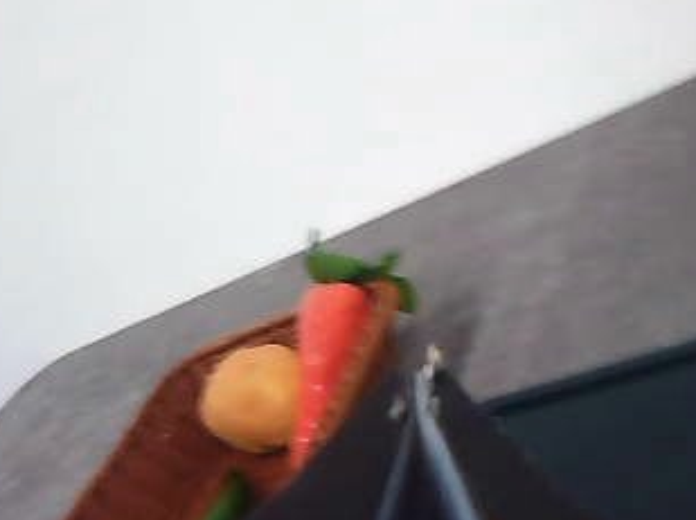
Distance of the spot at column 413, row 203 from the lens in inches? Just the number.
34.3
What's the camera's distance to the spot at column 485, row 359 in inches? Just the number.
23.3
Which sits in front relative to the camera, the spot at column 111, row 388 or the spot at column 485, row 59?
spot at column 485, row 59
Guess how far the spot at column 212, row 226 is from the lens. Use inches. Just the number.
37.0
